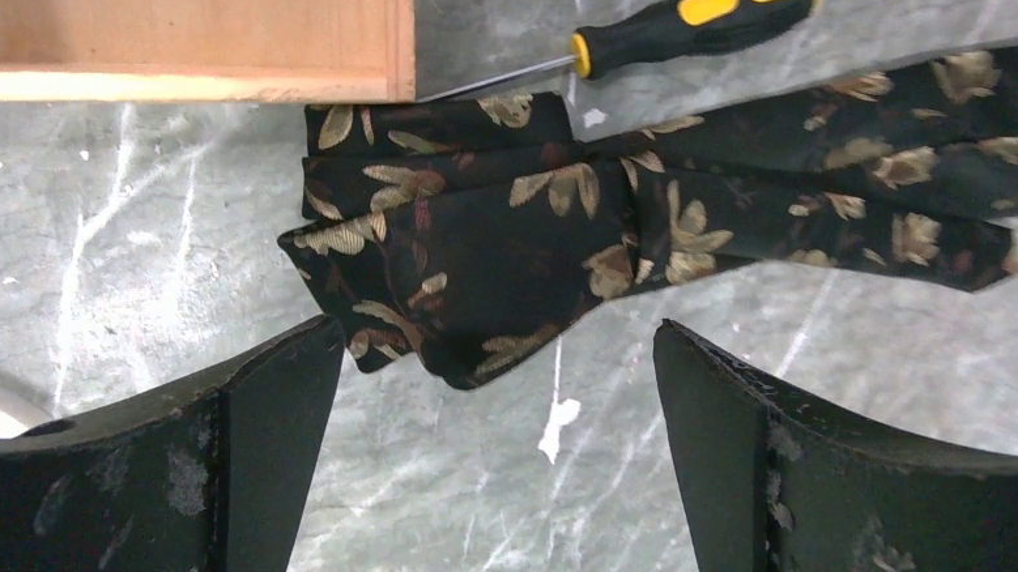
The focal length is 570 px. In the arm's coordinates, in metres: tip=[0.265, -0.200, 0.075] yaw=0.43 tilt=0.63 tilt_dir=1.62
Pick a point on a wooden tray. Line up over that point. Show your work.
Wooden tray: at (126, 22)
Spot straight below the gripper: (455, 256)
Gap right in the picture ≈ -0.093 m
Gap up in the picture ≈ 0.078 m
Picture right, in the arm's axes = (cos(yaw), sin(yaw)) = (cos(0.43), sin(0.43)) = (0.909, 0.417)
Picture up, in the arm's axes = (-sin(yaw), cos(yaw)) = (-0.417, 0.909)
Move = gap right × picture right + gap up × picture up = -0.093 × (0.909, 0.417) + 0.078 × (-0.417, 0.909) = (-0.117, 0.032) m
Target = tip + move = (0.265, -0.200) + (-0.117, 0.032) = (0.148, -0.168) m
Distance to move = √((-0.117)² + 0.032²) = 0.121 m
Lined up to begin with (within 0.02 m)? 0.121 ≥ 0.02, so no
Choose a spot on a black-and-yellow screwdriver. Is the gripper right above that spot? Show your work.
Black-and-yellow screwdriver: at (745, 4)
Spot straight below the gripper: (455, 256)
Gap right in the picture ≈ 0.090 m
Gap up in the picture ≈ 0.088 m
Picture right, in the arm's axes = (cos(yaw), sin(yaw)) = (cos(0.43), sin(0.43)) = (0.909, 0.417)
Picture up, in the arm's axes = (-sin(yaw), cos(yaw)) = (-0.417, 0.909)
Move = gap right × picture right + gap up × picture up = 0.090 × (0.909, 0.417) + 0.088 × (-0.417, 0.909) = (0.045, 0.118) m
Target = tip + move = (0.265, -0.200) + (0.045, 0.118) = (0.310, -0.082) m
Distance to move = √(0.045² + 0.118²) = 0.126 m
Lined up (within 0.02 m)? 0.126 ≥ 0.02, so no
